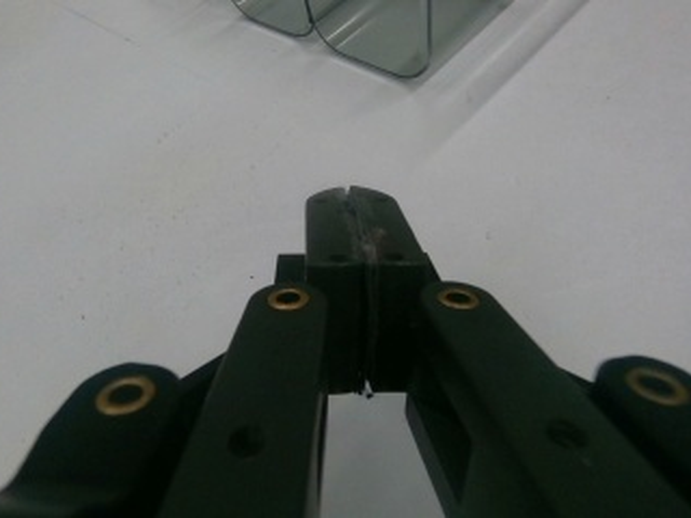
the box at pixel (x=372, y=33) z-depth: 203 mm
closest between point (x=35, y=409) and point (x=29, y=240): point (x=35, y=409)
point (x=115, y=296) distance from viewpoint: 148 mm
